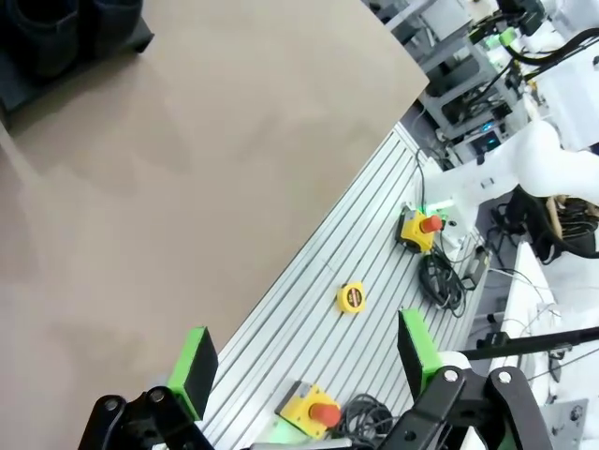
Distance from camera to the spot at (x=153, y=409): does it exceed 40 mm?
Yes
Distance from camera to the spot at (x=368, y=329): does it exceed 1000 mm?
No
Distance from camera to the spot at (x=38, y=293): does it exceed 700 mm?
No
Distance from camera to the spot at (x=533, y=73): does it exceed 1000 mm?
Yes
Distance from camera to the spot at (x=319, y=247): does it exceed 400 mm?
Yes
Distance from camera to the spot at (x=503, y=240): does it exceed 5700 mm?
No
